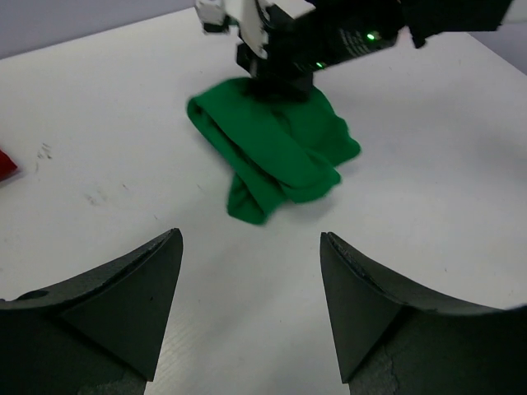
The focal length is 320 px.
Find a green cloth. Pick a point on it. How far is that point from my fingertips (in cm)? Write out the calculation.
Where the fingertips would meet: pixel (249, 237), depth ~ 14.9 cm
Green cloth: pixel (284, 147), depth ~ 37.2 cm
Forward = object depth - fingertip depth = 37.2 - 14.9 = 22.3 cm
Right of the fingertips ~ 3.1 cm
Down from the fingertips ~ -7.7 cm
Straight-line distance = sqrt(forward**2 + right**2 + down**2) = sqrt(22.3**2 + 3.1**2 + (-7.7)**2) = 23.8 cm
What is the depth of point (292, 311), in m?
0.345
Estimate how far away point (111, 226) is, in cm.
35.1
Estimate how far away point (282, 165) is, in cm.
36.8
